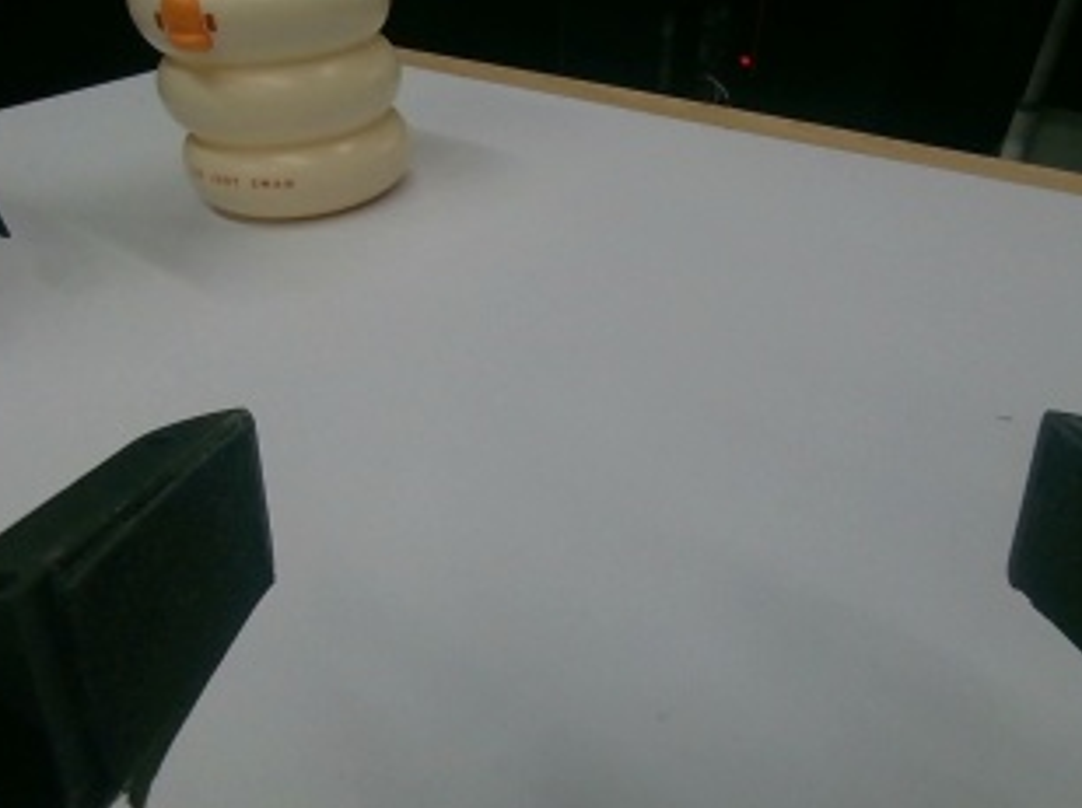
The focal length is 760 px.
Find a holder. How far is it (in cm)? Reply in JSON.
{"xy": [295, 103], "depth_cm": 30.3}
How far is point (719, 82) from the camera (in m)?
1.890
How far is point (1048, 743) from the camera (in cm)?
14.3
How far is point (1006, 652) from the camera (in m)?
0.159
